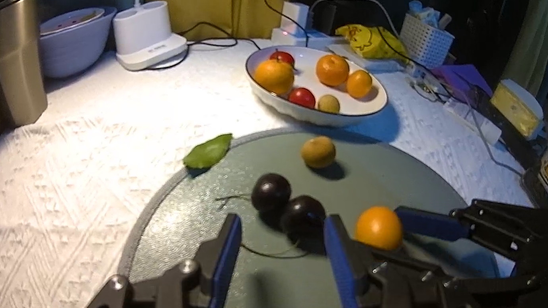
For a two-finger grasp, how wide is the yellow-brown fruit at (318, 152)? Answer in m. 0.029 m
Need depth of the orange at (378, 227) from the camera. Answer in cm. 13.9 cm
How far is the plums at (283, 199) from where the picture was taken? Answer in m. 0.154 m
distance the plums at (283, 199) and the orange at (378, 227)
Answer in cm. 6.3 cm
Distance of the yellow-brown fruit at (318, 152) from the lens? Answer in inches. 7.4 in
